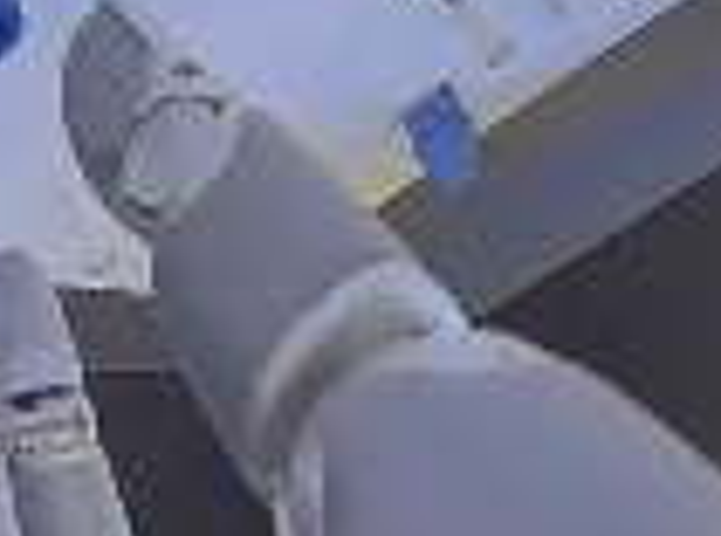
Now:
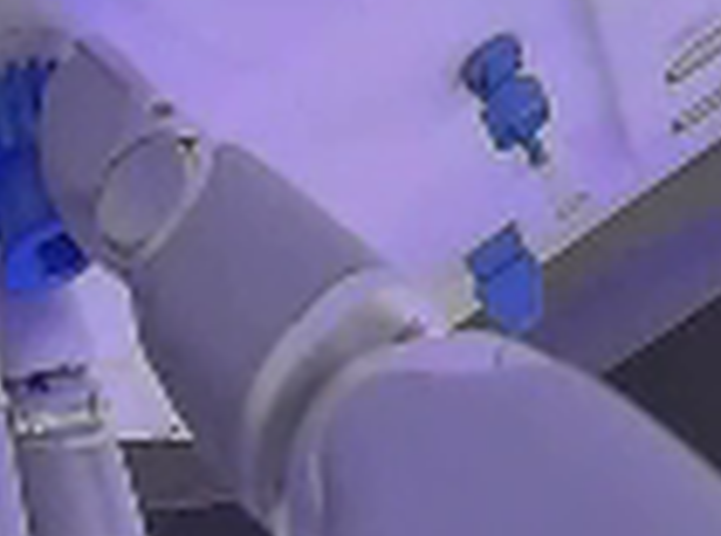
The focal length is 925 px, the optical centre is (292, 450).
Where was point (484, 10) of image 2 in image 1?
out of view
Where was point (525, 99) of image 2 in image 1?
out of view
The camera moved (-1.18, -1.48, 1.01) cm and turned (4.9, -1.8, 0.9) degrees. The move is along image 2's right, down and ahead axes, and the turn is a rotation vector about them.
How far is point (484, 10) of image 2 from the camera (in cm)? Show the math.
Same point in image 1: out of view, so can't triangulate
Depth by eye ≈ 16.3 cm
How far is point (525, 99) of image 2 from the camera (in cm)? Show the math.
Same point in image 1: out of view, so can't triangulate
Depth by eye ≈ 17.4 cm
